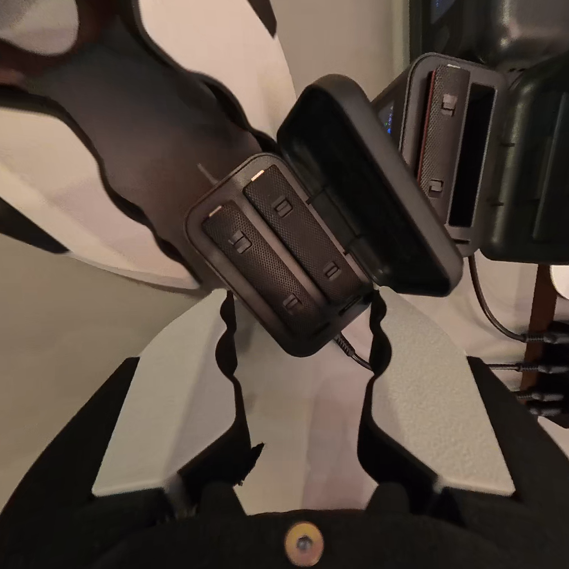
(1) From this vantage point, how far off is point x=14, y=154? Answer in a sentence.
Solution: Point x=14, y=154 is at a depth of 93 mm.
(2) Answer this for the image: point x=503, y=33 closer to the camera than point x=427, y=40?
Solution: Yes
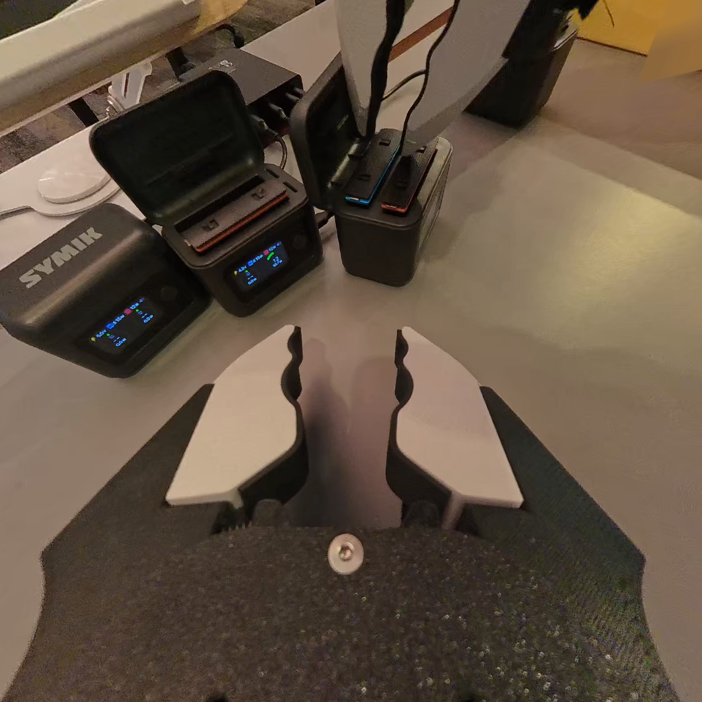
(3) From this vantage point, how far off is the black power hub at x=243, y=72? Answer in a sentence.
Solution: The black power hub at x=243, y=72 is at a depth of 270 mm.
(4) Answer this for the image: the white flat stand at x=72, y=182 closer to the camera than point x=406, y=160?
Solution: No
